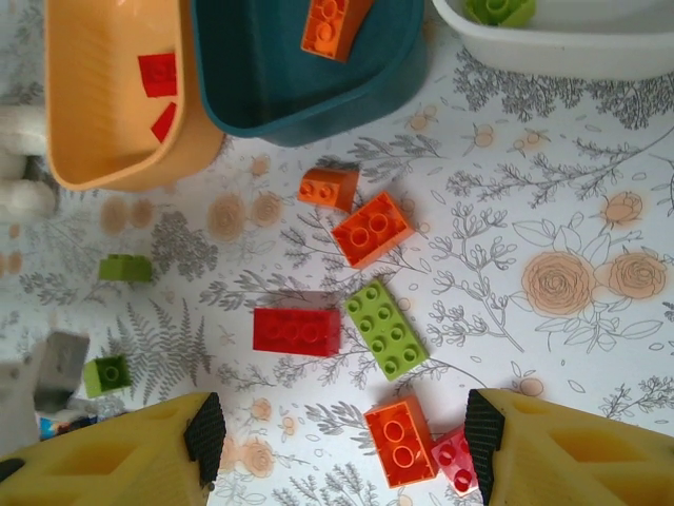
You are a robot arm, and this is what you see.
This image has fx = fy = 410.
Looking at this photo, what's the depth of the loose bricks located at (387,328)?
28.0 centimetres
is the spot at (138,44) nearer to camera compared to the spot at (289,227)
no
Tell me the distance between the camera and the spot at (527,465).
6.7 centimetres
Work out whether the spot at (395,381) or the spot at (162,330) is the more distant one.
the spot at (162,330)
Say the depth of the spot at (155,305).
38.5 centimetres
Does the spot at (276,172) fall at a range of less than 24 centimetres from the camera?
no
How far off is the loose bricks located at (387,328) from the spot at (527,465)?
21.4 centimetres
